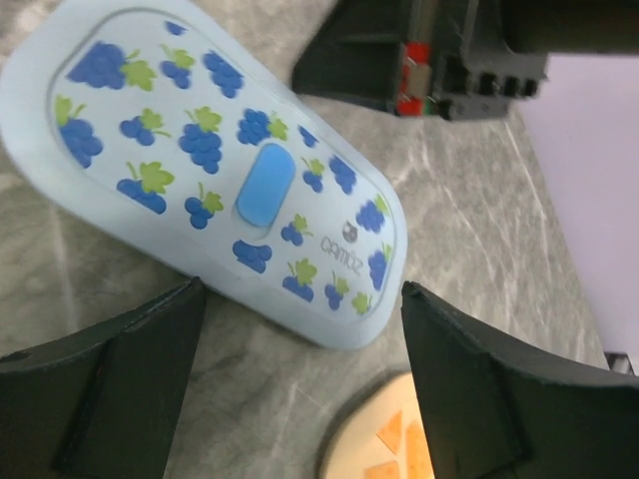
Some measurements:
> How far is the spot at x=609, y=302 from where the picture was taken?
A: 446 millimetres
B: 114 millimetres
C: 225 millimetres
A
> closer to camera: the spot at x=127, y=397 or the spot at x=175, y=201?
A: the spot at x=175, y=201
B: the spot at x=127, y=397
B
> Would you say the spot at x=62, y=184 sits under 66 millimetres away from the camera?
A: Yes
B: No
B
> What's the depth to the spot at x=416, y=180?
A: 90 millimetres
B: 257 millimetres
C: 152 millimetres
B
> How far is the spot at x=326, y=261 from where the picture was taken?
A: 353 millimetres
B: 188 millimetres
B
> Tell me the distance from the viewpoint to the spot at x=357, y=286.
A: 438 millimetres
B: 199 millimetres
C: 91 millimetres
B
